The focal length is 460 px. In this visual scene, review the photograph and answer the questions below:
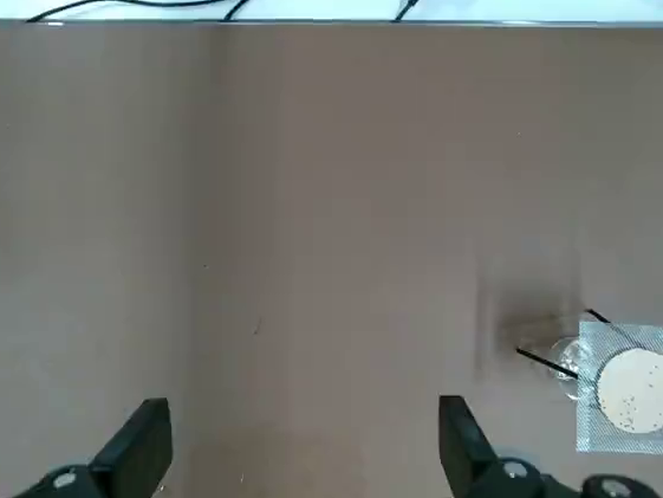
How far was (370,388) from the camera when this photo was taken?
1.873 feet

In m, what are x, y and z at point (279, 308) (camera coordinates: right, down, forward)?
(-0.064, 0.073, 0.568)

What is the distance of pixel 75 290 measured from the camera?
56.6 centimetres

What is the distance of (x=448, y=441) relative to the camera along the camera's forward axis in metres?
0.127

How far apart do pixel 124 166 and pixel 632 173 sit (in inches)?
25.04

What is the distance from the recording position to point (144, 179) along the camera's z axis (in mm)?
564

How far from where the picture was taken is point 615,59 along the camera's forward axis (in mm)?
566

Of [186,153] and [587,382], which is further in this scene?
[186,153]

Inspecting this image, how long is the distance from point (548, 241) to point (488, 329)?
13.3 centimetres

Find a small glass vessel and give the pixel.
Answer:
(566,369)

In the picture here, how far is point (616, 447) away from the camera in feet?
1.467

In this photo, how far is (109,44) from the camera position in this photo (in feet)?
1.840

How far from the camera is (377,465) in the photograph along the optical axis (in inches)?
22.54

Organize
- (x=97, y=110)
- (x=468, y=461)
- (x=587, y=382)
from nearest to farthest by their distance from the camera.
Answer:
(x=468, y=461) → (x=587, y=382) → (x=97, y=110)

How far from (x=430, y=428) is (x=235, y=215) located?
0.359 metres

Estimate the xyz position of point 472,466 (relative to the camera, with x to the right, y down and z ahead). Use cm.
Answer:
(3.2, 5.0, 10.6)

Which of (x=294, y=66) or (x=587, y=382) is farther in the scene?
(x=294, y=66)

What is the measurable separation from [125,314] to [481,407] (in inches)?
17.98
